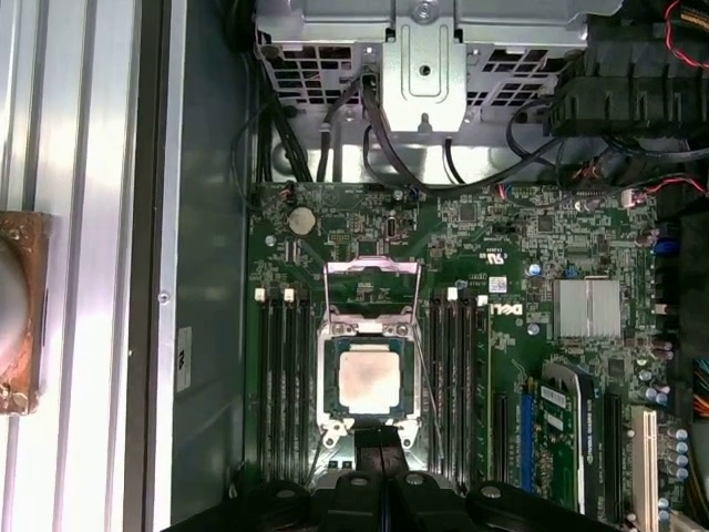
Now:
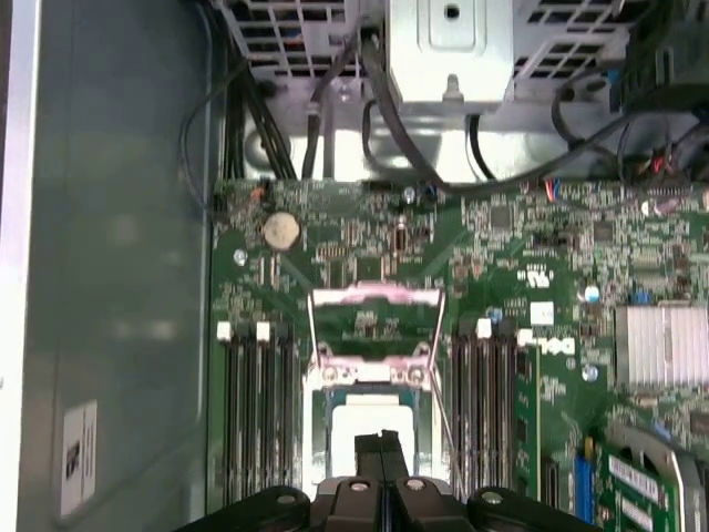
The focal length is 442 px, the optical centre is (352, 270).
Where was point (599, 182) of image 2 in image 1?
[543, 186]
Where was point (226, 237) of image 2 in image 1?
[259, 226]
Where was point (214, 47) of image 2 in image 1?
[250, 80]
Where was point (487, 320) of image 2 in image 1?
[455, 288]
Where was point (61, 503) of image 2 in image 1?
[177, 384]
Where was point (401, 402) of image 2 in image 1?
[391, 350]
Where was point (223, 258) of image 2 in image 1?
[257, 242]
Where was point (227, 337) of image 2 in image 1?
[262, 300]
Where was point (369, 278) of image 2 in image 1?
[367, 255]
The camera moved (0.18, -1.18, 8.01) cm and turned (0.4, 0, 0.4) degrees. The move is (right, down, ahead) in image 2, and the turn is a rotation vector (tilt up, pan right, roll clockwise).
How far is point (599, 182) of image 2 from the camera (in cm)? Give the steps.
In image 1: (543, 186)
Lens distortion: small
Without the rotation = (543, 186) rotated by (-0.4, 0, -0.4) degrees = (542, 188)
Disparity in x = 542 - 599 = -57 px
Pixels from centre = 542 - 352 = 190 px
Depth = (focal length * move right - pixels from centre * move ahead) / disparity = (442 * 0.18 - 190 * 8.01) / (-57) = (79.56 - 1521.9) / (-57) = -1442.34 / (-57) = 25.3 cm
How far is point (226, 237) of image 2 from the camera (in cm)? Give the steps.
In image 1: (259, 226)
Lens distortion: small
Without the rotation = (259, 226) rotated by (-0.4, 0, -0.4) degrees = (259, 230)
Disparity in x = 259 - 226 = 33 px
Pixels from centre = 259 - 352 = -93 px
Depth = (focal length * move right - pixels from centre * move ahead) / disparity = (442 * 0.18 - (-93) * 8.01) / 33 = (79.56 - (-744.93)) / 33 = 824.49 / 33 = 25.0 cm
